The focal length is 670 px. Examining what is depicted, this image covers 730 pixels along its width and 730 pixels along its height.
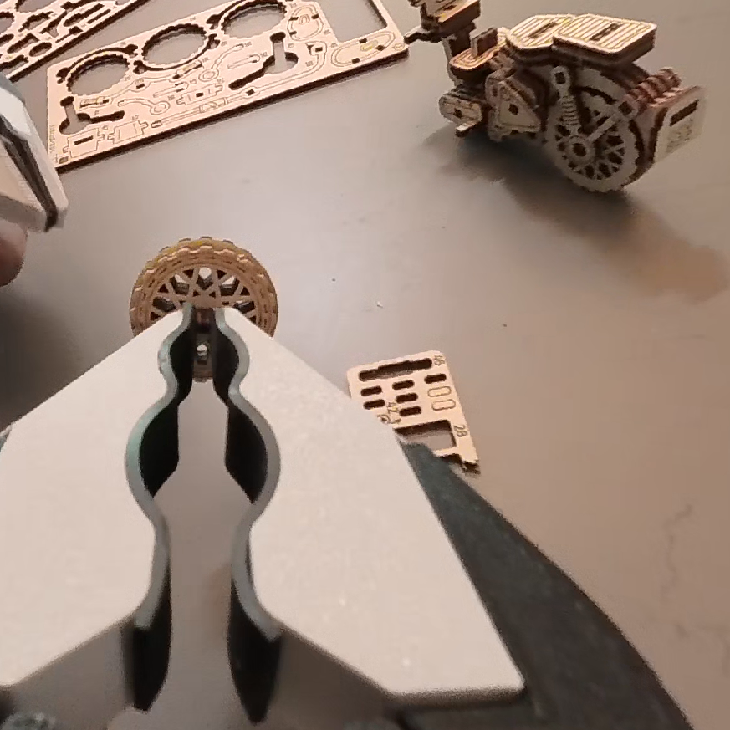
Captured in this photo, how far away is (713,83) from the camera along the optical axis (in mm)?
267

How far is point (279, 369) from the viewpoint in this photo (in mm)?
110

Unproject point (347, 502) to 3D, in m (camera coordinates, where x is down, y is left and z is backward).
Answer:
(0.017, 0.003, -0.086)

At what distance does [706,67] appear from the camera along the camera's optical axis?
0.897 feet

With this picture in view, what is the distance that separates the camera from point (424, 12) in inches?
9.77

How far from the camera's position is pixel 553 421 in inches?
7.68

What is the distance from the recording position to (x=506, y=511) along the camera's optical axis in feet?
0.595

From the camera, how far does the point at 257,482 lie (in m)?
0.099

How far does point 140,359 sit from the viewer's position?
106mm

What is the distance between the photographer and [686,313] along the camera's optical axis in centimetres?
21.2

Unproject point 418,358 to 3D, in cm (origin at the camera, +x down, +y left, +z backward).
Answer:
(-0.2, -1.3, -20.6)

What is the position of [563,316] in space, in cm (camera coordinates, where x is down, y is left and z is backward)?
(-1.4, -5.4, -21.5)
